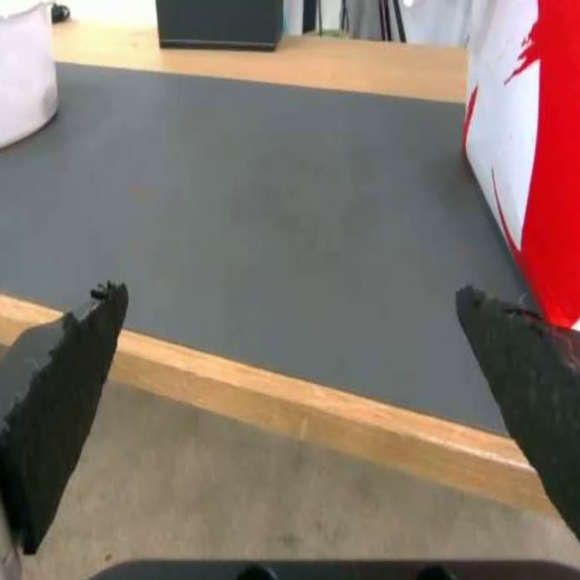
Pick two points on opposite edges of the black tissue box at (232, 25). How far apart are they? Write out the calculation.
True span: about 22.6 cm
Endpoints: (158, 25), (282, 25)
Span in pixels = 282 - 158 = 124 px
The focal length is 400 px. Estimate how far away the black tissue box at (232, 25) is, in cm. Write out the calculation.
Depth = focal length * true span / span in pixels = 400 * 22.6 / 124 = 72.9 cm
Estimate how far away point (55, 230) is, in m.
0.31
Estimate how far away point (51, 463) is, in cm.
8.8
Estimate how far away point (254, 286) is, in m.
0.28
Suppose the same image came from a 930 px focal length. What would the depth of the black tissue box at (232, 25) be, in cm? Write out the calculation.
Depth = focal length * true span / span in pixels = 930 * 22.6 / 124 = 169.5 cm
